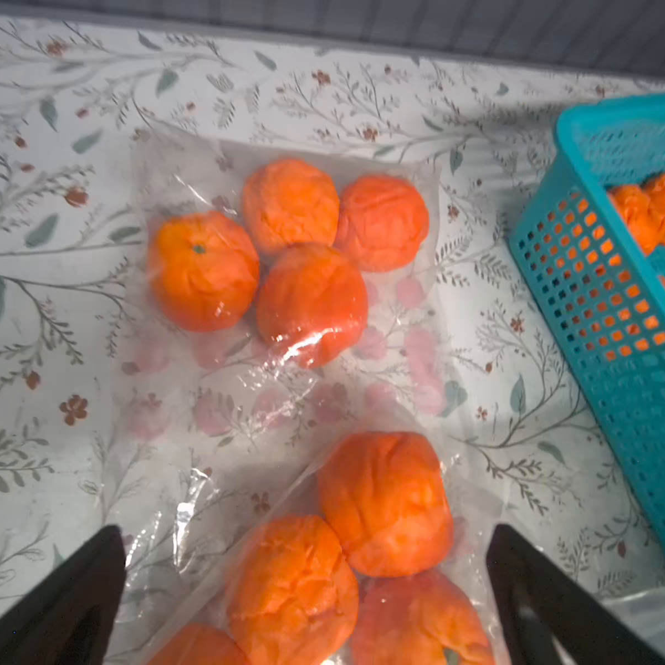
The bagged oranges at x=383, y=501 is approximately 61 millimetres in width.
